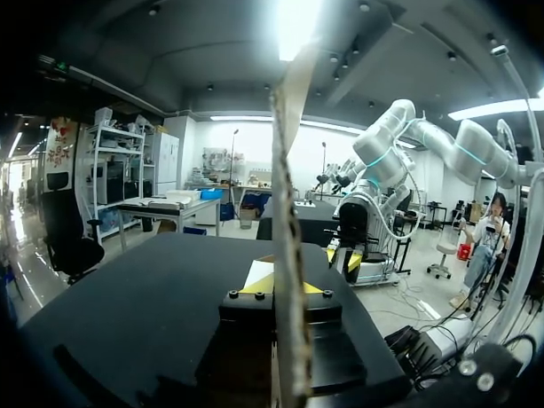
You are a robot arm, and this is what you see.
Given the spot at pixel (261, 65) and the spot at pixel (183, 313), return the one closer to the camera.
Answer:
spot at pixel (183, 313)
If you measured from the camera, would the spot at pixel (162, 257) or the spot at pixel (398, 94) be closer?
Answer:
spot at pixel (162, 257)
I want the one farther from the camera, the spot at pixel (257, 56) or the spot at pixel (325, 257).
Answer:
spot at pixel (257, 56)
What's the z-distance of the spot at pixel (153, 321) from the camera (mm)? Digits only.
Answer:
241
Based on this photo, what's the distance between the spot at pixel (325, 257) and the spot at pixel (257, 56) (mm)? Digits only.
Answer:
3712
